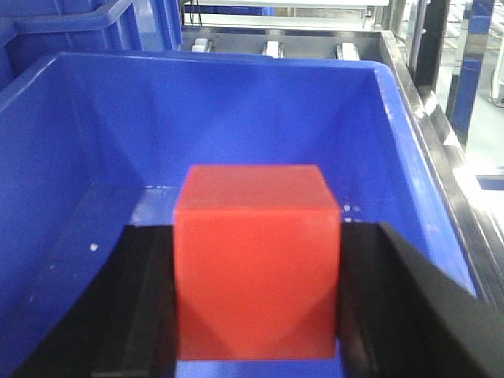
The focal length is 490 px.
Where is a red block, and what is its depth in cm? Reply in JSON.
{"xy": [257, 227], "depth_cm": 9.9}
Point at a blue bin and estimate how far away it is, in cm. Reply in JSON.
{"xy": [84, 150], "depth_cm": 55.6}
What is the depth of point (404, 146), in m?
0.364
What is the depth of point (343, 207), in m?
0.545
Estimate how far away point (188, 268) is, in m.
0.101
